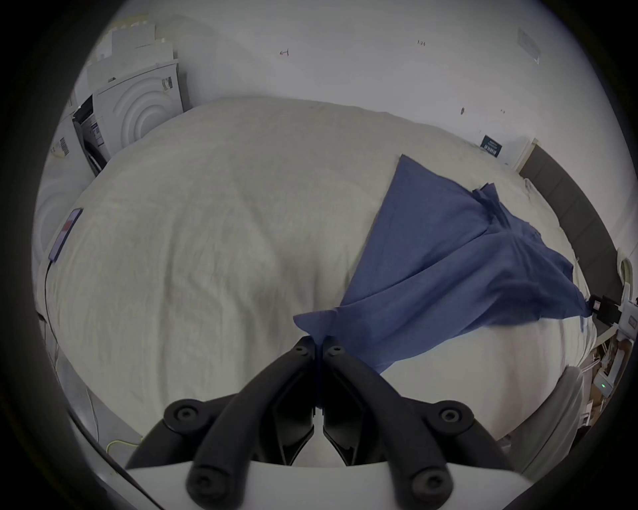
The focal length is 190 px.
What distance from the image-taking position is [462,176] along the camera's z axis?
397mm

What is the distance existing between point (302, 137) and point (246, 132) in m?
0.144

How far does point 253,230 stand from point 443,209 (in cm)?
31.1

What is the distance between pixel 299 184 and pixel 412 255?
0.191 meters

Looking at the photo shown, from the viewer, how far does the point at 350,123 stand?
496 mm

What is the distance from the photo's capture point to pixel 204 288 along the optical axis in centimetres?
17.1

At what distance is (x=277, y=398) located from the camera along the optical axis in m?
0.055

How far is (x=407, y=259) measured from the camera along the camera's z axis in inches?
8.66

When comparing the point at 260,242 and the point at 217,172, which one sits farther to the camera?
the point at 217,172

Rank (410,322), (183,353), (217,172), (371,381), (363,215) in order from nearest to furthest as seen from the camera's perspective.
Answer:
1. (371,381)
2. (183,353)
3. (410,322)
4. (363,215)
5. (217,172)

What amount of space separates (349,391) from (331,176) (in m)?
0.296

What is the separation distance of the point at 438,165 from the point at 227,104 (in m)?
0.882

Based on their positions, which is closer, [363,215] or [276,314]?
[276,314]

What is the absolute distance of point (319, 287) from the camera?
188mm

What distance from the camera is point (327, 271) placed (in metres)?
0.198

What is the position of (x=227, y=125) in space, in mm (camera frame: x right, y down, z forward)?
(-262, -372, 410)

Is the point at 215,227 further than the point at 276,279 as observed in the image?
Yes

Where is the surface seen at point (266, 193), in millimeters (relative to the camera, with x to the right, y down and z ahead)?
(-75, -90, 255)

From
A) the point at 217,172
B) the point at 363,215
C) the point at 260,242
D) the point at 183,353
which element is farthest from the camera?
the point at 217,172

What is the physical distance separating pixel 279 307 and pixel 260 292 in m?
0.024

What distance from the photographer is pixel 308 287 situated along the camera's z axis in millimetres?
186

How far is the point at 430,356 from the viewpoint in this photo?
166 millimetres

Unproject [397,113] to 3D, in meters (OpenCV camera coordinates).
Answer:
(0.411, -0.757, 0.756)
